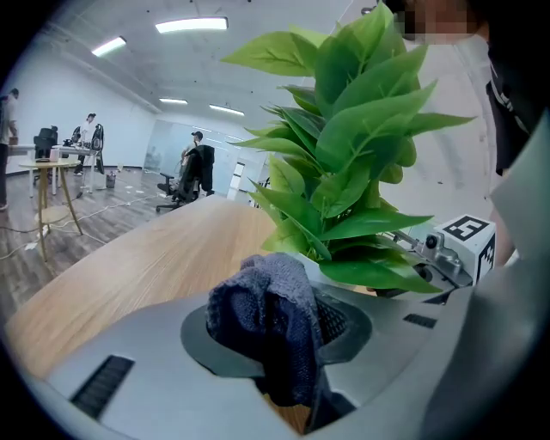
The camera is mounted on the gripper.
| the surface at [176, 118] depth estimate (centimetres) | 363 |
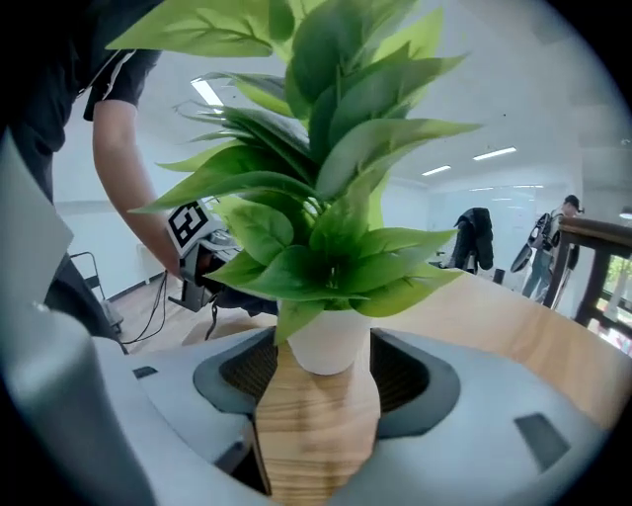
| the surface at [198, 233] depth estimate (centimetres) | 17 |
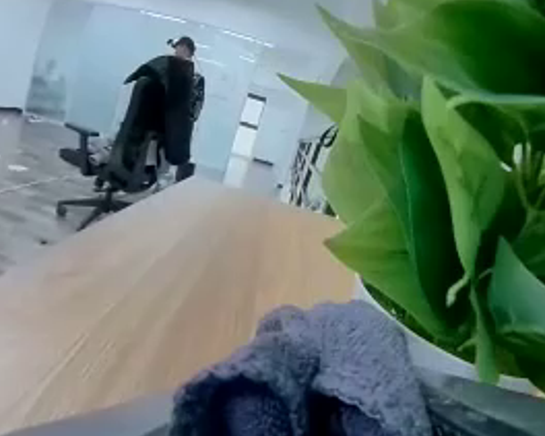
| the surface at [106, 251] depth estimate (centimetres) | 32 |
